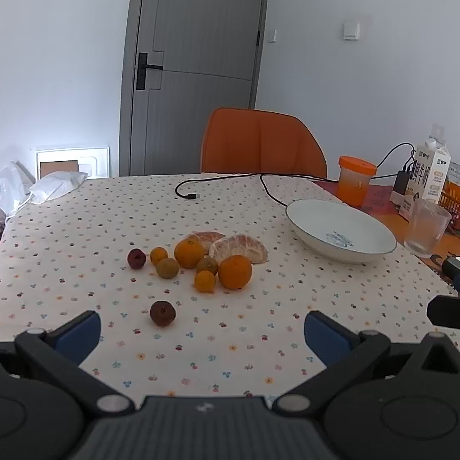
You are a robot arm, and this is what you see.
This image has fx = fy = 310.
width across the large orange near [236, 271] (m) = 0.040
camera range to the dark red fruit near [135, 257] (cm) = 38.9
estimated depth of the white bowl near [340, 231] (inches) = 21.5
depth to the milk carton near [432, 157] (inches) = 22.7
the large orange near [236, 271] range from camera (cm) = 36.2
